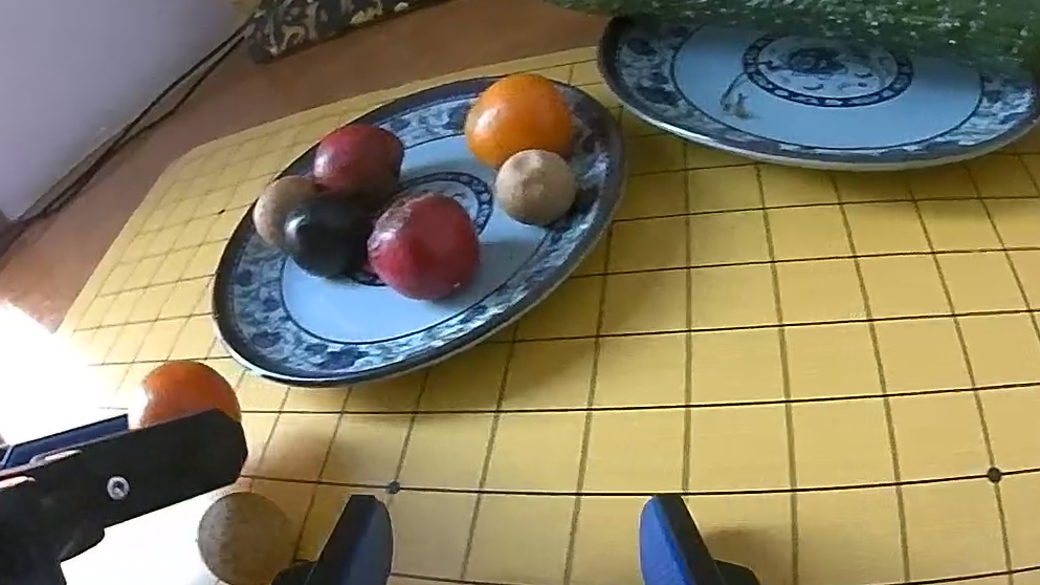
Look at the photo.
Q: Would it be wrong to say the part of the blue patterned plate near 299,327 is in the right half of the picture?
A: yes
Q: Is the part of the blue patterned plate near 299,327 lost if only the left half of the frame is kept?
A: no
